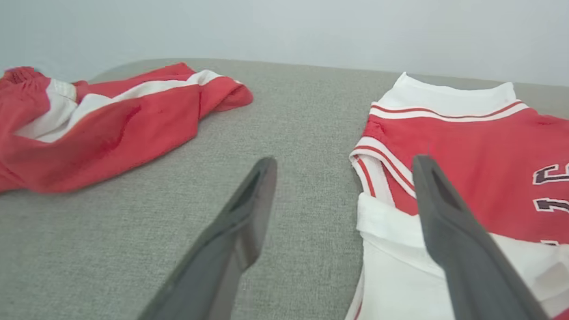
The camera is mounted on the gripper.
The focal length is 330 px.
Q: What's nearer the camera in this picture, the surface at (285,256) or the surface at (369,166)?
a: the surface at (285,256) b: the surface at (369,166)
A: a
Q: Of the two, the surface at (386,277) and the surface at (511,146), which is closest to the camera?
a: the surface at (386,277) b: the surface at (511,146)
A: a
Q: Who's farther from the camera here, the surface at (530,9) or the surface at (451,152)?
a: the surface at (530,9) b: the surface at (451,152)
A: a
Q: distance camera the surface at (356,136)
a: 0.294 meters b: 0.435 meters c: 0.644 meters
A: a
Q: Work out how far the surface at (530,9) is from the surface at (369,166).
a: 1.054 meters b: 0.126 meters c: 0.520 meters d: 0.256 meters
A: c
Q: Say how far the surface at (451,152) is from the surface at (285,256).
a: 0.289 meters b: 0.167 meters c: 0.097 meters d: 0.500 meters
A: b
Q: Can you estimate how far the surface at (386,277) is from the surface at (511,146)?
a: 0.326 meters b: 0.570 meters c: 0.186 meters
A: c
